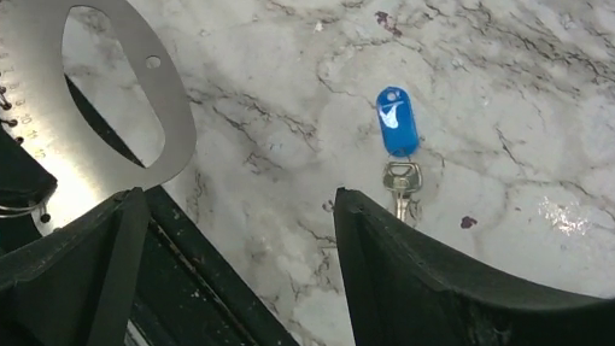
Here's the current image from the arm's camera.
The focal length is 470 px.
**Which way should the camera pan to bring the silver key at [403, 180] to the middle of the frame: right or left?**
Right.

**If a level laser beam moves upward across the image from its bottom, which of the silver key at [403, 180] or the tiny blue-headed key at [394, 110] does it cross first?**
The silver key.

